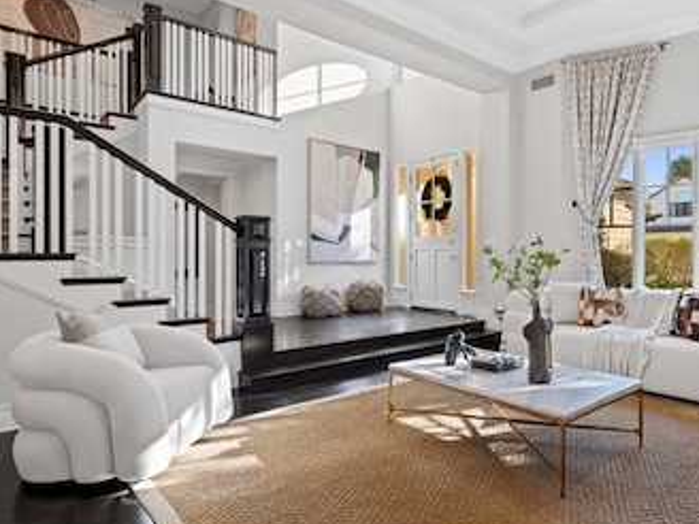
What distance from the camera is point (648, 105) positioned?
15.5ft

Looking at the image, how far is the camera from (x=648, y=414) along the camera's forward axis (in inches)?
124

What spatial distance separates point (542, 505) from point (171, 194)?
3465mm

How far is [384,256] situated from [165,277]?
4265 millimetres

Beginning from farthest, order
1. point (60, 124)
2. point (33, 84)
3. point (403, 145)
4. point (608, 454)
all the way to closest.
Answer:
1. point (403, 145)
2. point (33, 84)
3. point (60, 124)
4. point (608, 454)

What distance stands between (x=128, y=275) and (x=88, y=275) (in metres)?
0.50

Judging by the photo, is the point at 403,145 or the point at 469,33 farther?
the point at 403,145

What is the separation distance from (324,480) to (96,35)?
7561mm

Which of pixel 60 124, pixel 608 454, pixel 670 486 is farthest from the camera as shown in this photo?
pixel 60 124

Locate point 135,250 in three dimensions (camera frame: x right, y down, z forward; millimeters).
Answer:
(-1564, -90, 4663)

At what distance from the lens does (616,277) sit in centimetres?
515

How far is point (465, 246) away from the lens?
6.91 m

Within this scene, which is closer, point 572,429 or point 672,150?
point 572,429

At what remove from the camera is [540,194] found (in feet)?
18.9

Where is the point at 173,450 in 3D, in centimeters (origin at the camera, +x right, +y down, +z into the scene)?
(-79, 91, 285)

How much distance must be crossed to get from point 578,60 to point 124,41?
5066 millimetres

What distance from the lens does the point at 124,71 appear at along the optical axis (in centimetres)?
691

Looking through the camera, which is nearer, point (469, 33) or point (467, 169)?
point (469, 33)

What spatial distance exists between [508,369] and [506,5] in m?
3.62

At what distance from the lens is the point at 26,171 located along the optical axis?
5006mm

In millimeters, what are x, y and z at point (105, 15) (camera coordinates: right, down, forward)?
(-3092, -3317, 8147)

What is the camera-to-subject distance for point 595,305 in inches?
168

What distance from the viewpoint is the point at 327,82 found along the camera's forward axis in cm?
779
